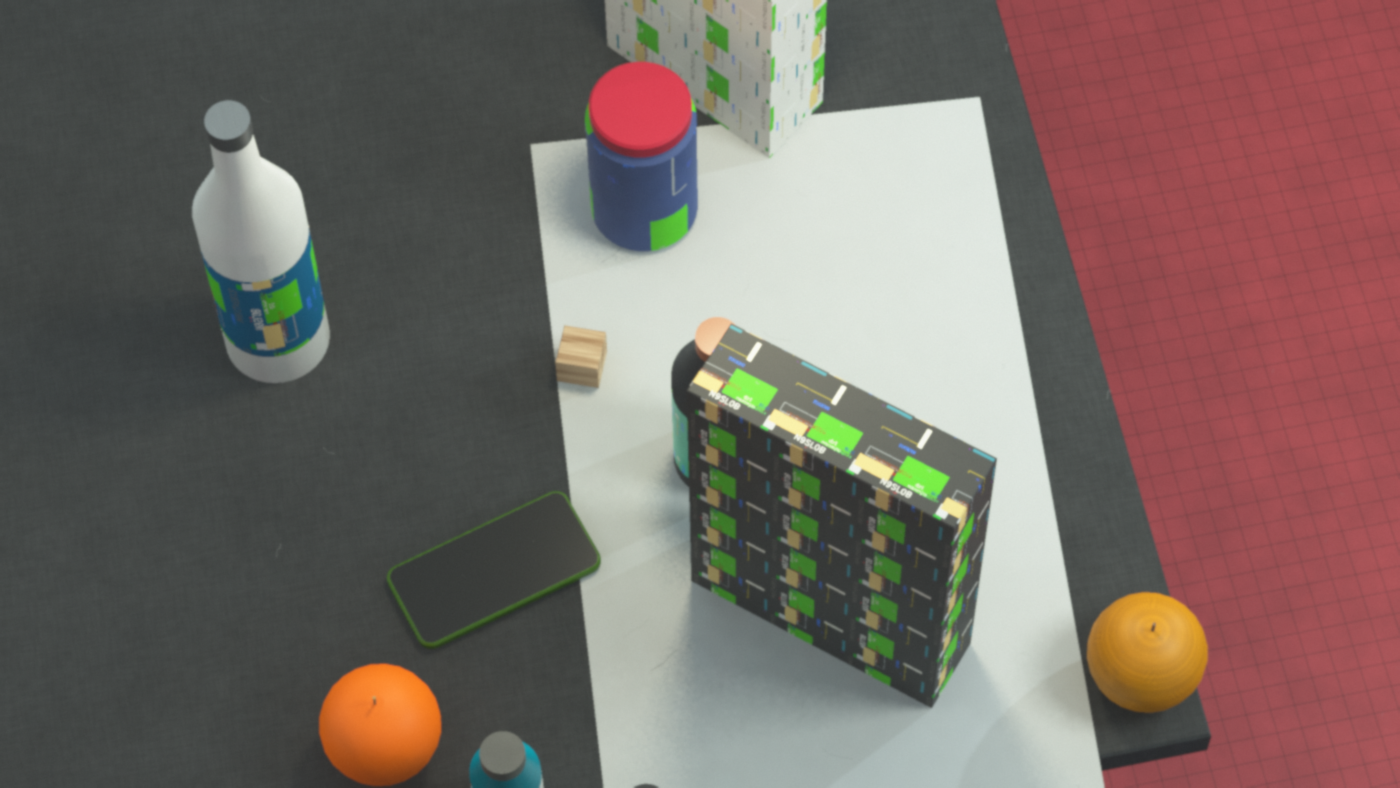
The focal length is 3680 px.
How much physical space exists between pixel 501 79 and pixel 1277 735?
1.065 meters

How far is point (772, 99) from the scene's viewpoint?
8.800 ft

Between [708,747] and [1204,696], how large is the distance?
988mm

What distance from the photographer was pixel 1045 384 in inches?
104.92

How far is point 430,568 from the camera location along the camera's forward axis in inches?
102.04

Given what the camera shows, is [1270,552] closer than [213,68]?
No

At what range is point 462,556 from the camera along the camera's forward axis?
2.596 meters

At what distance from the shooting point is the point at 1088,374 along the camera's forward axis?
8.754 feet

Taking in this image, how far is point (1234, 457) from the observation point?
3523 mm

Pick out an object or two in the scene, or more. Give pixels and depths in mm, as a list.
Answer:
- cube [581, 356]: 2643 mm
- box [835, 514]: 2368 mm

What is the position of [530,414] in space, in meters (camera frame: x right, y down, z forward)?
(-0.122, 0.015, 2.657)

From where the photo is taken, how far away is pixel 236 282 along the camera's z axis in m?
2.540

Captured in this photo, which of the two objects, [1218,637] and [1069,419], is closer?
[1069,419]

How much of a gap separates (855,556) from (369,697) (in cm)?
34.5

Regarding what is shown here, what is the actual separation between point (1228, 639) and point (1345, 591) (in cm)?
12.3

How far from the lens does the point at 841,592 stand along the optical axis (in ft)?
8.092

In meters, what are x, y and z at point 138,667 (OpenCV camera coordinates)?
(-0.392, 0.191, 2.568)
